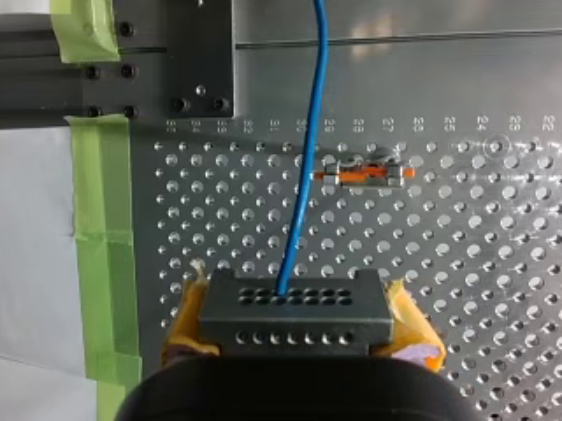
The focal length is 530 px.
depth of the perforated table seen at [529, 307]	35.7 centimeters
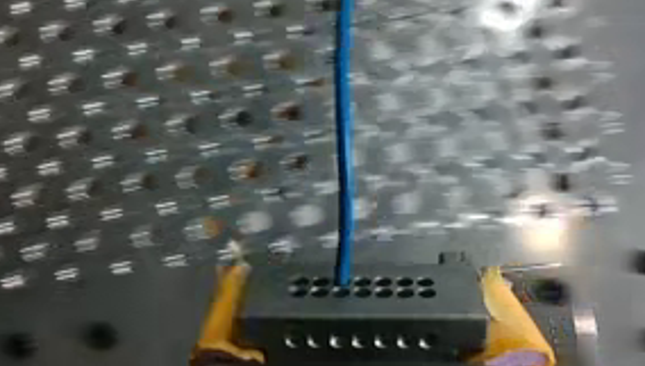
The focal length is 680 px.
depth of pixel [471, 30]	26.3 centimeters
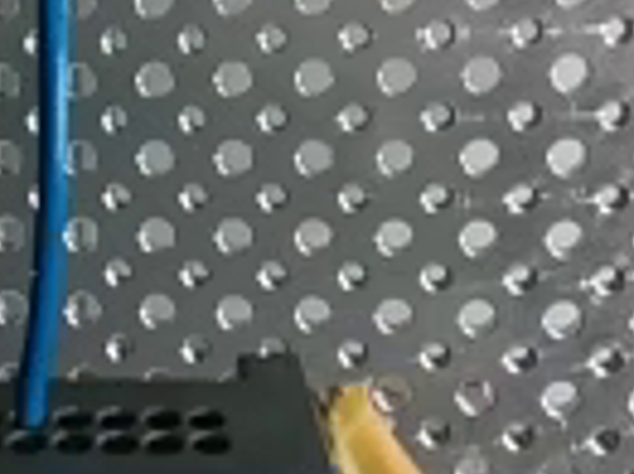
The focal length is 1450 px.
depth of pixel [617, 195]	37.3 centimeters
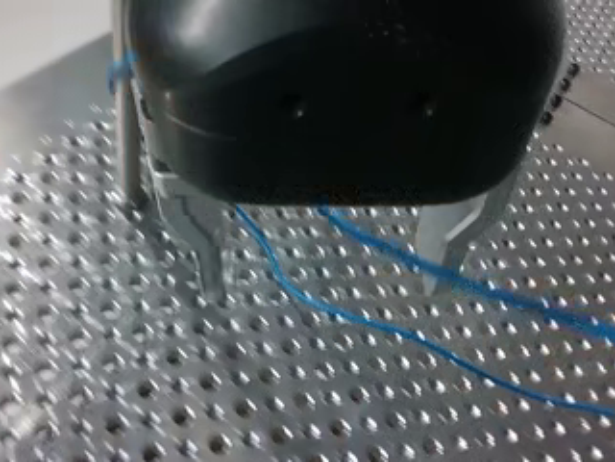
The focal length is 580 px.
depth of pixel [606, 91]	51.6 centimeters
